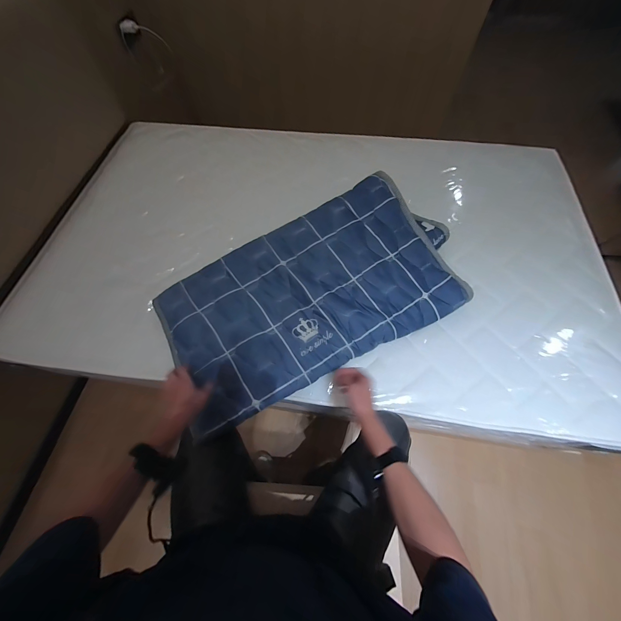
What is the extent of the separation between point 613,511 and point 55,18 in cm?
290.0

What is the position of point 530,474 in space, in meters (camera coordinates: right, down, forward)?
(0.908, 0.678, 1.080)

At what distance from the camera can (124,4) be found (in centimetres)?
123.4

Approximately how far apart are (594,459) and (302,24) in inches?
73.14

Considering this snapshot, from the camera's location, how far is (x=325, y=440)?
1243mm

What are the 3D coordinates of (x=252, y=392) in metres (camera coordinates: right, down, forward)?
(-0.147, 0.207, 0.661)

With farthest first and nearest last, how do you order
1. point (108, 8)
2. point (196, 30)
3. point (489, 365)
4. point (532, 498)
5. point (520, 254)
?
point (196, 30) → point (108, 8) → point (532, 498) → point (520, 254) → point (489, 365)

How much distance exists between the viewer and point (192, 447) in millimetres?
589

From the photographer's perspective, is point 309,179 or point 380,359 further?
point 309,179

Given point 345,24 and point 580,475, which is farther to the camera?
point 580,475

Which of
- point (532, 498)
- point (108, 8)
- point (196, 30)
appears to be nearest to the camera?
point (532, 498)

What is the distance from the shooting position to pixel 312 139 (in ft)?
3.641

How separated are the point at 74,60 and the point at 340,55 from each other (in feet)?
4.738

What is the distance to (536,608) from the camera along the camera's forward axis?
897 millimetres

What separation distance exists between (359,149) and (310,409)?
42.17 inches

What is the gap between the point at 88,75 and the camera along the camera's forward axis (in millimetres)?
1188

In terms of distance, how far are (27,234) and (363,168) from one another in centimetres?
140.7

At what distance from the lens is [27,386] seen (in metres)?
1.181

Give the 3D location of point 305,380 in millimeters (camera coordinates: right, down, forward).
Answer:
(-14, 186, 693)

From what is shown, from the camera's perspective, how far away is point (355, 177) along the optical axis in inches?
45.87

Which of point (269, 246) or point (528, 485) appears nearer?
point (269, 246)

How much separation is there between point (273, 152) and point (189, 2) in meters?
1.174

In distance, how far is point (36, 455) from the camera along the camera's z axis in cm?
123.2
